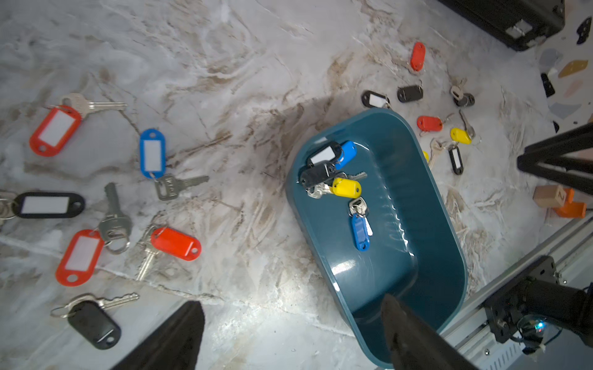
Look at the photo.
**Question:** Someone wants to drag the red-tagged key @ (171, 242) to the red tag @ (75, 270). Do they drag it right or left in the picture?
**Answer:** left

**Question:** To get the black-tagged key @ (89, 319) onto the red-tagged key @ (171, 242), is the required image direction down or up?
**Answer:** up

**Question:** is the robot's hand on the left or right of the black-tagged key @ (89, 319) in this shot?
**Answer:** right

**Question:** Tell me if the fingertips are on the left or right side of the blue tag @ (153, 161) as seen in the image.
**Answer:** right

